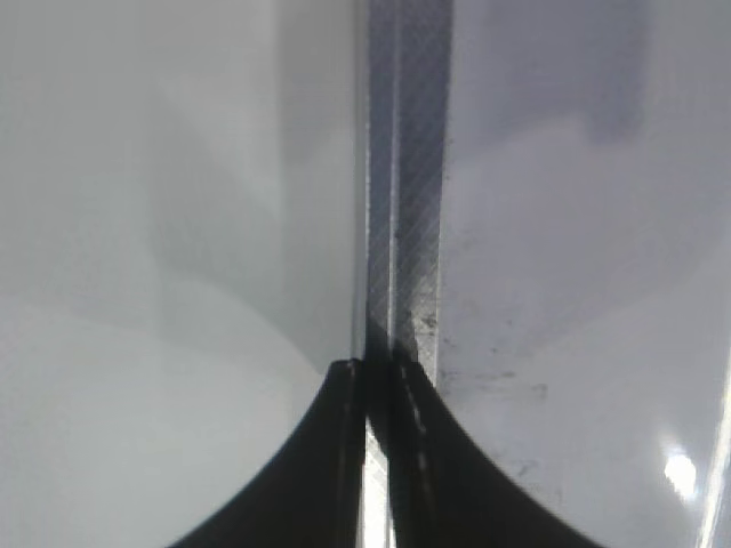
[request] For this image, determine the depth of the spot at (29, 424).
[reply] Maybe 12.6 cm.
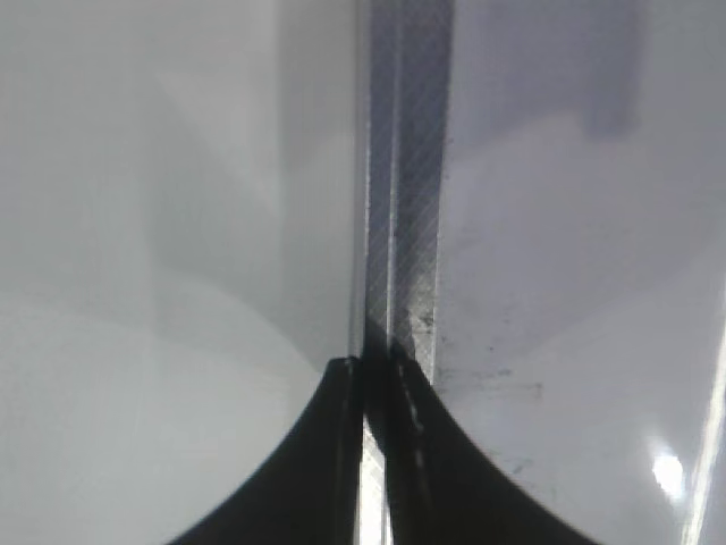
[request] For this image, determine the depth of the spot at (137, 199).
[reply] Maybe 11.5 cm.
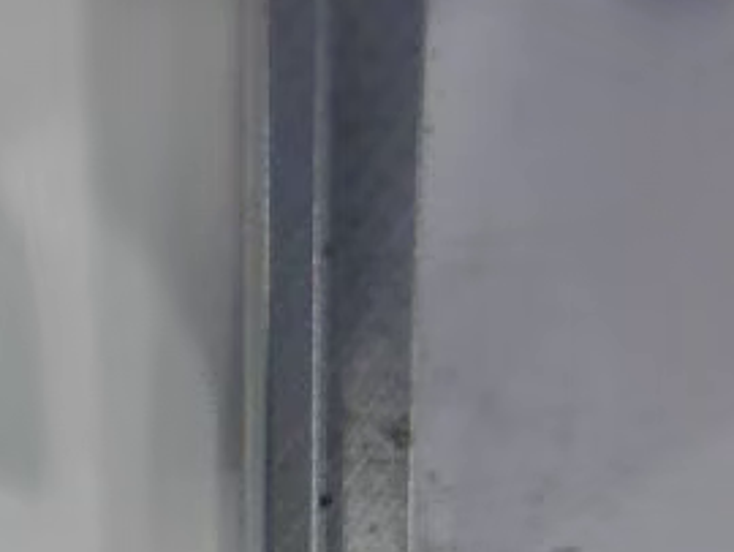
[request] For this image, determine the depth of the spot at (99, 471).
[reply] Maybe 14.1 cm.
